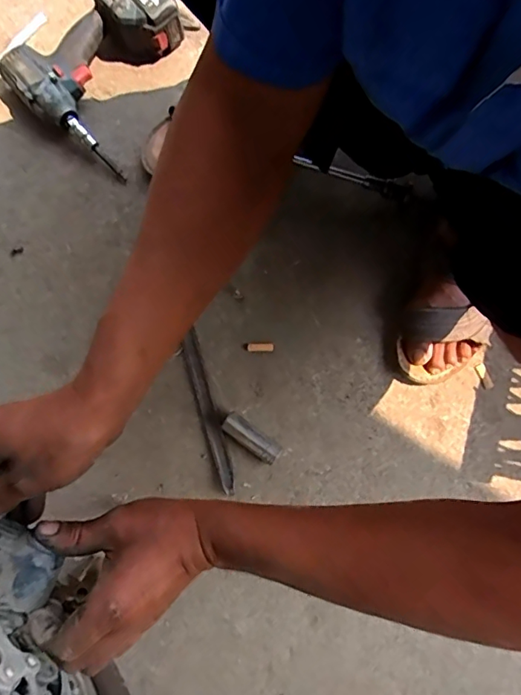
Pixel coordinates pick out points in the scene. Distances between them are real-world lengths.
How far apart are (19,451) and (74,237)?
419mm

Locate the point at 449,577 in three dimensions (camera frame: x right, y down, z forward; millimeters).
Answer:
(103, 125, 264)

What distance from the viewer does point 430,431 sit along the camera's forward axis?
2.001 feet

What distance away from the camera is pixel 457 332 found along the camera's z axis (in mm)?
592

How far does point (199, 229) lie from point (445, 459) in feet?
1.426

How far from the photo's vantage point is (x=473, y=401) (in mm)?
614

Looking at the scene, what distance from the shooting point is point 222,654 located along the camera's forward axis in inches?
21.96

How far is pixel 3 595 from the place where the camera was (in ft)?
1.110

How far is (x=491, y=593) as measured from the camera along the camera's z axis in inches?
9.95

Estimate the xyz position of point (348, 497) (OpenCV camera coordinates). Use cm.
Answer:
(10.7, 18.3, 59.1)

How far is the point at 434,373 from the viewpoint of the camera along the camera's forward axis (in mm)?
610

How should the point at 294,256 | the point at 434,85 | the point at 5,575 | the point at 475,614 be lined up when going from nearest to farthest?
the point at 475,614, the point at 434,85, the point at 5,575, the point at 294,256

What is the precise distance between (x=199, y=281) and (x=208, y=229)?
3.9 centimetres

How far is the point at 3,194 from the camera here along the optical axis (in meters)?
0.681

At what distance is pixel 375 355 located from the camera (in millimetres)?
626

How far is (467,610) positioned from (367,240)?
489 millimetres

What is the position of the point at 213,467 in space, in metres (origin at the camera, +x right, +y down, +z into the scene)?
(-0.059, 0.148, 0.598)

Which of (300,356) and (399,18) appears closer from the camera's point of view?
(399,18)

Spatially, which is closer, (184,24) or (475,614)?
(475,614)

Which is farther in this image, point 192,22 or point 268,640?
point 192,22

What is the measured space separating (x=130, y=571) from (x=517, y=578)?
23.5 centimetres

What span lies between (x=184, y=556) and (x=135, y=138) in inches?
22.72

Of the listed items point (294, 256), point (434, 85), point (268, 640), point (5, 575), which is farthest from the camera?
point (294, 256)
